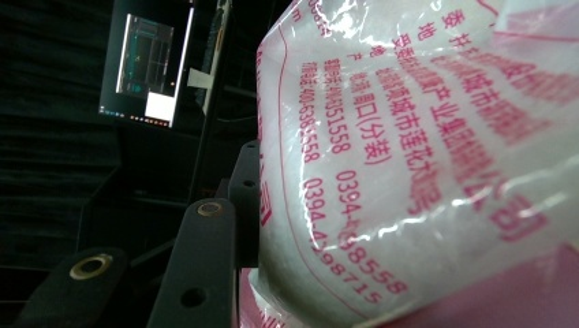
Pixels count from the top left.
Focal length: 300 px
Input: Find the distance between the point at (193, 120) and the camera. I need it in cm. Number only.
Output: 191.3
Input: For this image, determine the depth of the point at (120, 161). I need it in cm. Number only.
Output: 207.1
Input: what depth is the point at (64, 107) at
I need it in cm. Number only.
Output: 197.2
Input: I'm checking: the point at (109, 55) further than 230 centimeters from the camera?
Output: no
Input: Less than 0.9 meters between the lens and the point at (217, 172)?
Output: no
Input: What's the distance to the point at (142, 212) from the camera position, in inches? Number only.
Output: 64.4
